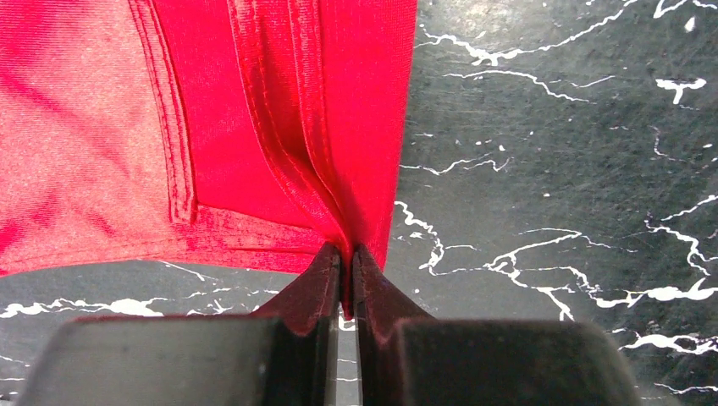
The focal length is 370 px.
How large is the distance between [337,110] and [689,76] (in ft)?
0.392

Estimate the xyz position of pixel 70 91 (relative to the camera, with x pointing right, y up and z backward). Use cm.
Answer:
(-9.8, 4.0, -12.5)

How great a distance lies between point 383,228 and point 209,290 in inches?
3.53

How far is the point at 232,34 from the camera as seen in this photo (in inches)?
4.54

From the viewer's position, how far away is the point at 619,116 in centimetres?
12.9

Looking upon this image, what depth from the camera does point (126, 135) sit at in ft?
0.433

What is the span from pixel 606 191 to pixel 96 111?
195 mm

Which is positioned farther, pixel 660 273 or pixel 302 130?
pixel 660 273

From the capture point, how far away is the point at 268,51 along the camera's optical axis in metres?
0.118

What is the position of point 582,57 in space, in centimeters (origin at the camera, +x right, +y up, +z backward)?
(7.6, 4.9, -12.0)

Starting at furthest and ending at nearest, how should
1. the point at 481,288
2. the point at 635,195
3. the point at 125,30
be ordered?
1. the point at 481,288
2. the point at 635,195
3. the point at 125,30

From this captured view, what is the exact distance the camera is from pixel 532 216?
151 mm

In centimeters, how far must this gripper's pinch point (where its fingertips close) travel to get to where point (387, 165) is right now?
3.9

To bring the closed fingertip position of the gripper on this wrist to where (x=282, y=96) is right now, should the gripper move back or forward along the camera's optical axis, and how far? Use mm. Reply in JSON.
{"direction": "back", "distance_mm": 25}

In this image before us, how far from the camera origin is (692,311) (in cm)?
17.6

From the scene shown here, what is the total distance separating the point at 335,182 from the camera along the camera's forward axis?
0.443 ft

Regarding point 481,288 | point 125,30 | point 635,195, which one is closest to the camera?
point 125,30

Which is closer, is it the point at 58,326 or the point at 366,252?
the point at 366,252

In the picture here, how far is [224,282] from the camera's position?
0.560 feet

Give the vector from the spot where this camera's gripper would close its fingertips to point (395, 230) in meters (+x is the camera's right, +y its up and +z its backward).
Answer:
(0.021, 0.008, -0.006)

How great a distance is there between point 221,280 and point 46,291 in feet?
0.289

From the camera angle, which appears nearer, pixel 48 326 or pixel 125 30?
pixel 125 30

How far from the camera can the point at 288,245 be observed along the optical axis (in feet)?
0.509

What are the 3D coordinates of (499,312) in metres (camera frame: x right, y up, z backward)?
(0.072, -0.052, -0.178)

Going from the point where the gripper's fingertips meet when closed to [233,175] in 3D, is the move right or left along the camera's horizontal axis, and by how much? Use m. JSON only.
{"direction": "left", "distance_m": 0.043}

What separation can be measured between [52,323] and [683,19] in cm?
29.4

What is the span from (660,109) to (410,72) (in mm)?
90
